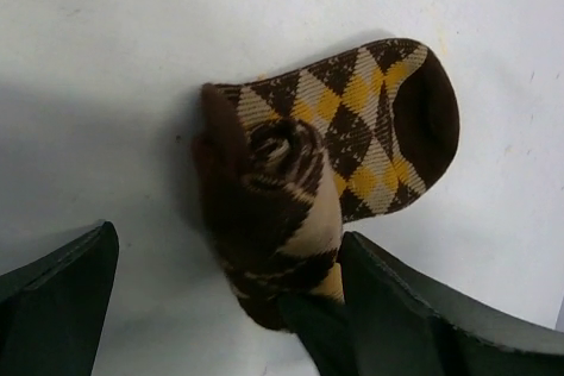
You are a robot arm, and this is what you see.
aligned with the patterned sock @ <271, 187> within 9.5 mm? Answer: Nope
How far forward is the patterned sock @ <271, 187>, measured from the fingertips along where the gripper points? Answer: 0.8 cm
